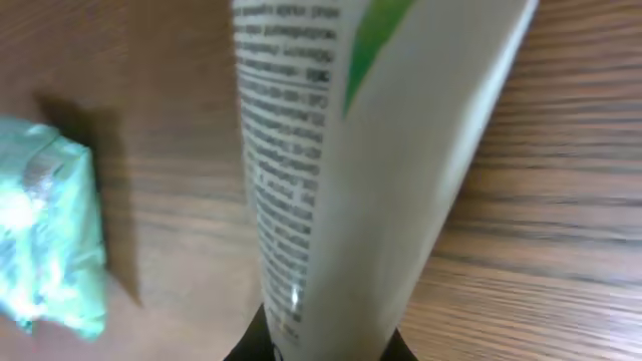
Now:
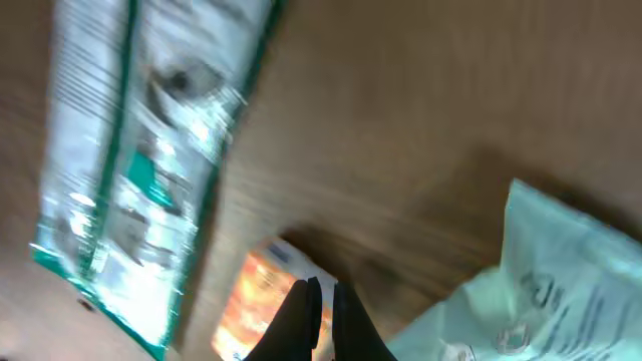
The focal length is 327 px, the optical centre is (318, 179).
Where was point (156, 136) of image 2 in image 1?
out of view
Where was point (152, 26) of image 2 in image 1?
out of view
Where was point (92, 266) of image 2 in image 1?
out of view
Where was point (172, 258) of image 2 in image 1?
out of view
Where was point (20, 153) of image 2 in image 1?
out of view
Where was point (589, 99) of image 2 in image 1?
[15, 58]
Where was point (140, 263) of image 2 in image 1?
out of view
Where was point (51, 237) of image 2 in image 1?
out of view
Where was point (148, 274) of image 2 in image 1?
out of view
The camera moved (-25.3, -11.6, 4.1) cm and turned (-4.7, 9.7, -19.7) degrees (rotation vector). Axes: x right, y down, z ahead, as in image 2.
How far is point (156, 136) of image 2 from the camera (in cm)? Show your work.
In image 1: out of view, so can't triangulate
Depth by eye ≈ 17.6 cm
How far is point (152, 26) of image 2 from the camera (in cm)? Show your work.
In image 1: out of view, so can't triangulate
Depth by eye ≈ 16.4 cm
